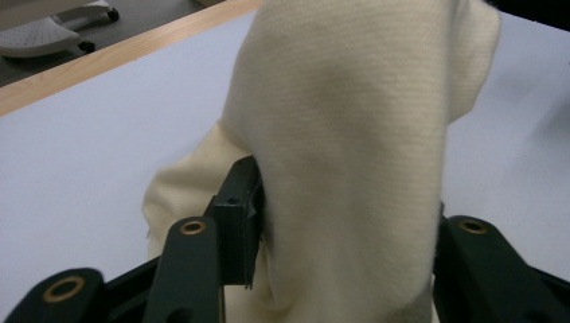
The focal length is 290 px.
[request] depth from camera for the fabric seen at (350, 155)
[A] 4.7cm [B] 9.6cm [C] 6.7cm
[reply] [C]
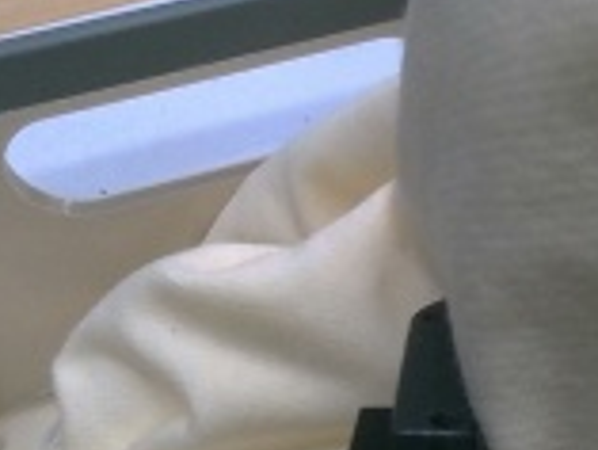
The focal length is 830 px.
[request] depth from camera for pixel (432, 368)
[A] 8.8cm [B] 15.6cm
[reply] [A]
